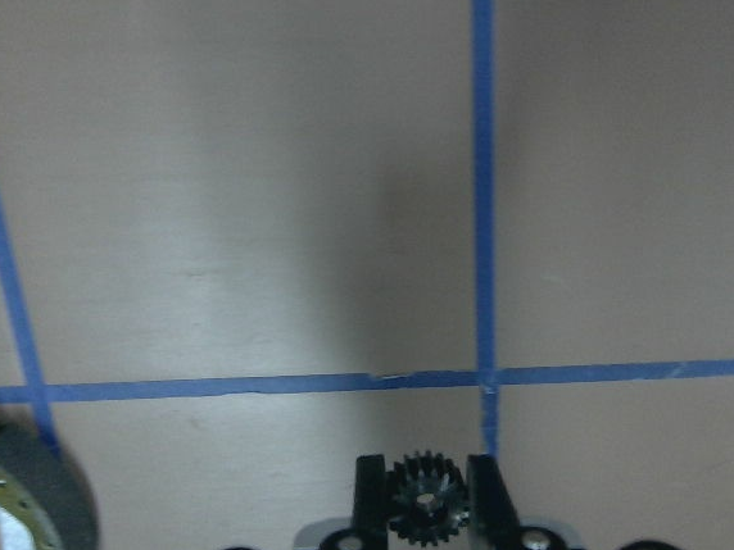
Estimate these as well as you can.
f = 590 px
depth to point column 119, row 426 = 13 in
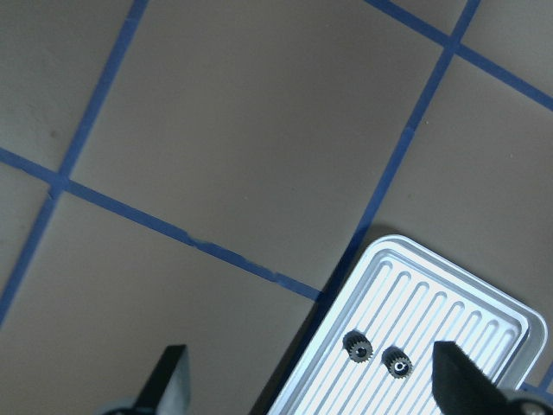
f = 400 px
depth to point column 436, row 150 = 13 in
